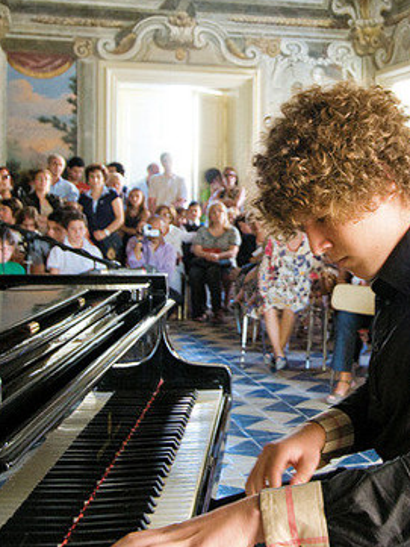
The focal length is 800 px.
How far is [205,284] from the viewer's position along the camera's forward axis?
8.94 meters

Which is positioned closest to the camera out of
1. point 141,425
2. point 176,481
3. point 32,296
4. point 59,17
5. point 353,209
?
point 353,209

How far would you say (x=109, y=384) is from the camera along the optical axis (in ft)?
6.45

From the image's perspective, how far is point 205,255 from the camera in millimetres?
8743

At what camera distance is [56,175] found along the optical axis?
9.55 metres

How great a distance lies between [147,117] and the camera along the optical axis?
12.9 m

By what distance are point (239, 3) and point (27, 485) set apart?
11.2m

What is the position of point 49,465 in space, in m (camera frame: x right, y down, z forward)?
(-0.28, 0.34, 1.43)

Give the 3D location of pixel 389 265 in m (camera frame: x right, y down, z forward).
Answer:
(0.28, -0.01, 1.19)

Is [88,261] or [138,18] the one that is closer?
[88,261]

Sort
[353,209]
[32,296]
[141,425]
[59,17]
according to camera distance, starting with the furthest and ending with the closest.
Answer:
[59,17] > [32,296] > [141,425] > [353,209]

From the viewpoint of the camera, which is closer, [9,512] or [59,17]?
[9,512]

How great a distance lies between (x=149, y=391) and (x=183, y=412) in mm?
202

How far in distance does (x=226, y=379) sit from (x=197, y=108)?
34.9 feet

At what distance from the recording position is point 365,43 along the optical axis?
38.6 feet

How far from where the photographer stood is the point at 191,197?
498 inches

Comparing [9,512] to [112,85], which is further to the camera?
[112,85]

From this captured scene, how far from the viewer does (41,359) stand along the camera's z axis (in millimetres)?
1420

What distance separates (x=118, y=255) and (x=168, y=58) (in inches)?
162

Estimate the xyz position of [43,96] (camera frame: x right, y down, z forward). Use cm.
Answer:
(-215, -235, 1079)

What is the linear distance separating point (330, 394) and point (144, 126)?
28.2ft

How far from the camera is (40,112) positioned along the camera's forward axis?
1079 cm

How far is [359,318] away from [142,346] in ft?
11.2
